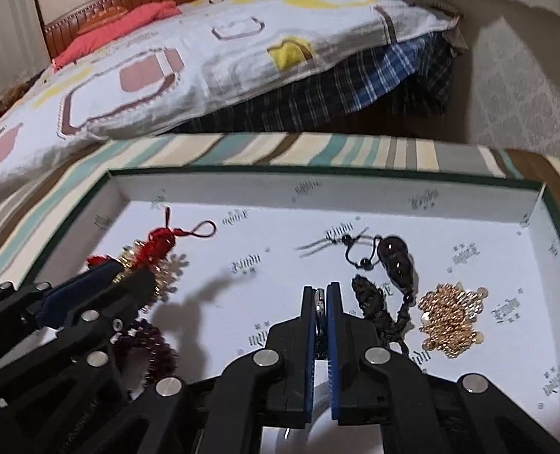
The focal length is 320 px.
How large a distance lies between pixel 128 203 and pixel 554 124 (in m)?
0.824

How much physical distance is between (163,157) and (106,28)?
1.916 m

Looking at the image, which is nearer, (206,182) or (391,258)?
(391,258)

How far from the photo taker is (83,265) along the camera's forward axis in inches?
8.57

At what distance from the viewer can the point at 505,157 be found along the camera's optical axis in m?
0.232

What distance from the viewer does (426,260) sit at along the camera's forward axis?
161mm

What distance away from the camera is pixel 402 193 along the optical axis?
0.177 m

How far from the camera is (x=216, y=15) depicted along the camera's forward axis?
0.780 metres

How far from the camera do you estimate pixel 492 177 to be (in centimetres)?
15.1

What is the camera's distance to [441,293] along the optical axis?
14.3 cm

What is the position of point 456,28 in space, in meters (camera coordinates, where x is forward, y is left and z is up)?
(0.574, -0.428, 0.504)

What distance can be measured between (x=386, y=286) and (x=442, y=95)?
80.6 centimetres

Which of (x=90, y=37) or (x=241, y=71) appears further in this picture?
(x=90, y=37)

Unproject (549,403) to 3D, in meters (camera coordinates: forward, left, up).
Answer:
(0.087, -0.122, -0.086)

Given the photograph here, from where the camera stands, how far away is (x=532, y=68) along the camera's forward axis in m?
0.465

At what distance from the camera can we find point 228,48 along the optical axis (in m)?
0.542

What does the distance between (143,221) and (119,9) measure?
2.147 meters

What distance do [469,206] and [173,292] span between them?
190mm

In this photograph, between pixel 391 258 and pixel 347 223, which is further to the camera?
pixel 347 223

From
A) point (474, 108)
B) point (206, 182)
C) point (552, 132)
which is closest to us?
point (206, 182)

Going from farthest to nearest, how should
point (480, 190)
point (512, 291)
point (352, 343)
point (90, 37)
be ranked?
1. point (90, 37)
2. point (480, 190)
3. point (512, 291)
4. point (352, 343)

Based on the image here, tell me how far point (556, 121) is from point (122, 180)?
2.695ft

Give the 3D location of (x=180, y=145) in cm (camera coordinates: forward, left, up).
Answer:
(35.8, 12.3, 9.8)
